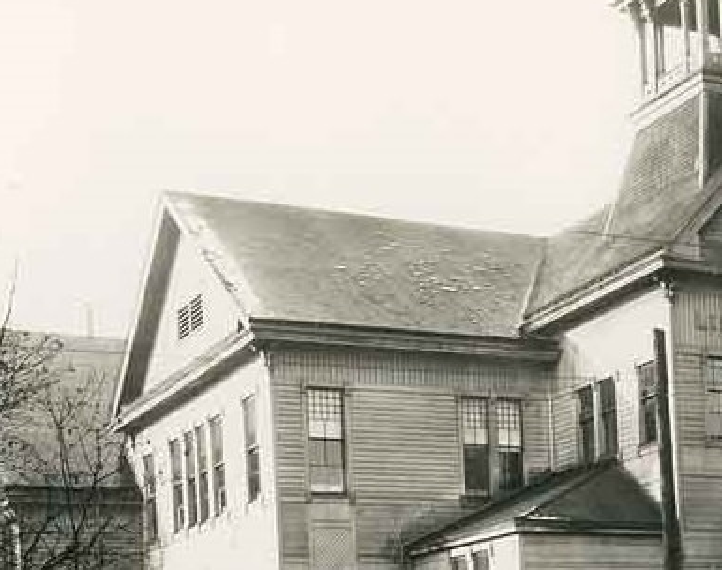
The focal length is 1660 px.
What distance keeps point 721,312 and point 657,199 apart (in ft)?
11.7

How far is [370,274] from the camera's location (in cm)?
3653

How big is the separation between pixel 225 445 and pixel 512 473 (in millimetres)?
6277

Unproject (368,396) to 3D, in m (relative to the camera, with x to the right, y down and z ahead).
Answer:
(0.16, 2.30, 34.08)

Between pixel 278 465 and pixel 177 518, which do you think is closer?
pixel 278 465

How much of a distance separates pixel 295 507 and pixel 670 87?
41.2 ft

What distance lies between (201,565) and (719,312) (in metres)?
13.1

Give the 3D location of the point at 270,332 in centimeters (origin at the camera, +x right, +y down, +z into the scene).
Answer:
(-178, 96, 3309)

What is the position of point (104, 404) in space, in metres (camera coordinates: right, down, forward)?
(-7.28, 3.40, 47.40)

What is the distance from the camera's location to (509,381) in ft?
117

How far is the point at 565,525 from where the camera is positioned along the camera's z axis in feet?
101

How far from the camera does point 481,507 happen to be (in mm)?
34845

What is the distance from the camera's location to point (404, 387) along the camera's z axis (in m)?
34.5

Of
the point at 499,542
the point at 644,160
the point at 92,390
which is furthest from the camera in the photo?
the point at 92,390

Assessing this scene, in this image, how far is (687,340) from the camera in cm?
3265

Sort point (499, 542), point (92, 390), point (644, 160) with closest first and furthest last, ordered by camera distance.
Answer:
point (499, 542)
point (644, 160)
point (92, 390)

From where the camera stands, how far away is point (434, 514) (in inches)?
1359

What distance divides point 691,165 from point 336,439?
31.2 feet

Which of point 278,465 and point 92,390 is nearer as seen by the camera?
point 278,465

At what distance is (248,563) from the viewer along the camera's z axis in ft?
114

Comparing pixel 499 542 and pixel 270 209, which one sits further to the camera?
pixel 270 209

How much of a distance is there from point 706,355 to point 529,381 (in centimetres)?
450

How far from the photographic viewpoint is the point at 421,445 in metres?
34.6
